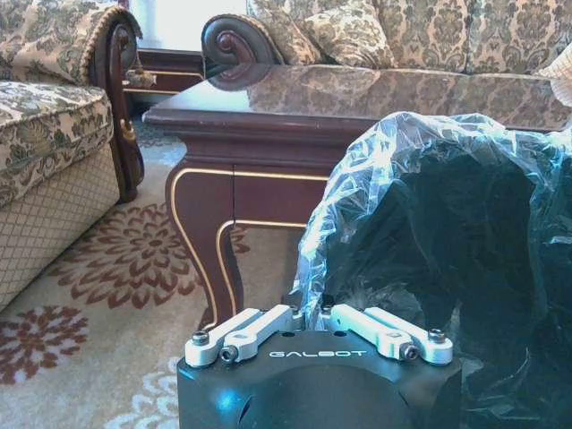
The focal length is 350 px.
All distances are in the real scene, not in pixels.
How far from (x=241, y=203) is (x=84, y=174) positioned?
0.66m

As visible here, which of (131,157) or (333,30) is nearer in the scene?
(131,157)

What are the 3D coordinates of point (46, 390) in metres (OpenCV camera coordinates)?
(-0.466, 0.343, 0.678)

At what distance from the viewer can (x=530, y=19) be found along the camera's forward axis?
73.09 inches

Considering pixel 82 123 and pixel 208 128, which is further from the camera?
pixel 82 123

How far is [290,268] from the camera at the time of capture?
3.470ft

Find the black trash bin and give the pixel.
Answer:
(465,243)

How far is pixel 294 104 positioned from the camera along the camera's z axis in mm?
579

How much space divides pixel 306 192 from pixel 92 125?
664mm

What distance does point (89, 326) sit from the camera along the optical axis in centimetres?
82.6

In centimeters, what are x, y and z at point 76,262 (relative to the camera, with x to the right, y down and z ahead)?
(-61.3, 14.2, 102.5)

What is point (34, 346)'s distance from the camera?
76.6 centimetres

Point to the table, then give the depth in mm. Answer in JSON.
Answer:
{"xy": [260, 135], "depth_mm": 524}

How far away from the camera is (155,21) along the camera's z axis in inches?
88.19

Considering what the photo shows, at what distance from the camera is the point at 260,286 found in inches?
38.90

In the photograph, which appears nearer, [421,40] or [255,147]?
[255,147]

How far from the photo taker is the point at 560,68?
5.806ft

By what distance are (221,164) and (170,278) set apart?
1.807 feet

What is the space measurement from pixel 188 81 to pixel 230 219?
4.132ft
